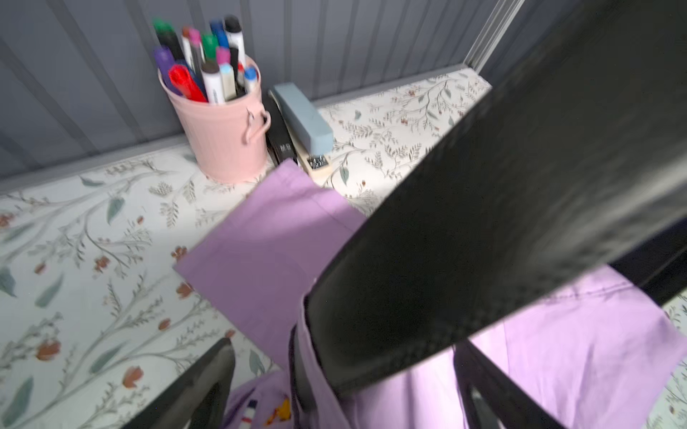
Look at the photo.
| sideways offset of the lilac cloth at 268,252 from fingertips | Left by 8.7 cm. |
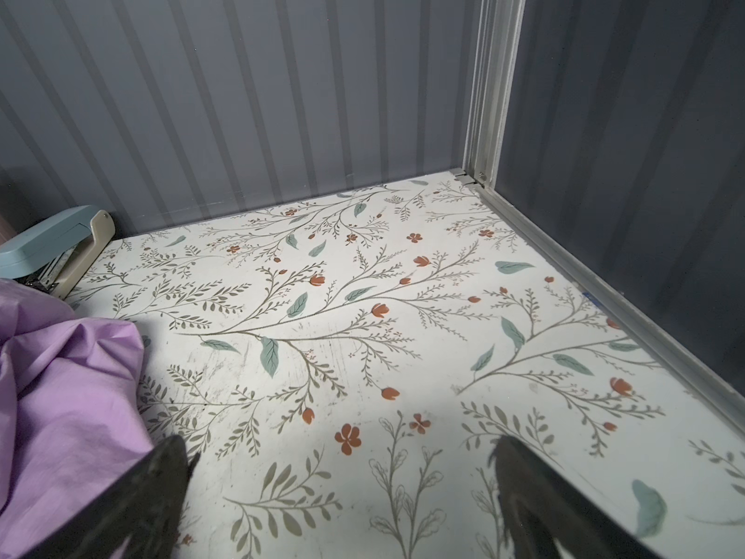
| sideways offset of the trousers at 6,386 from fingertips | Left by 23.4 cm. |
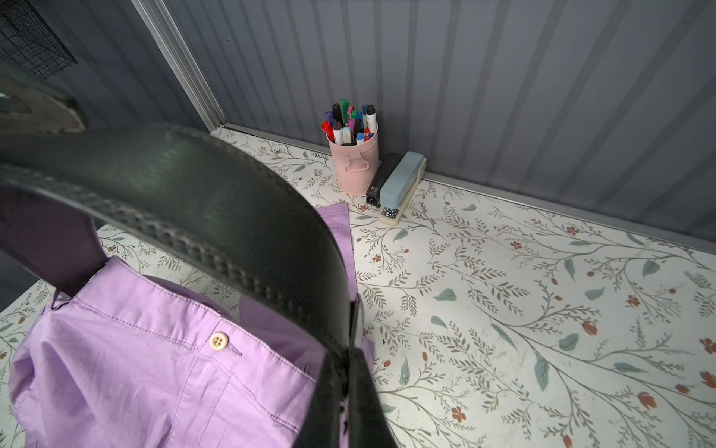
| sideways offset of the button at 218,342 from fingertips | Left by 11.4 cm. |
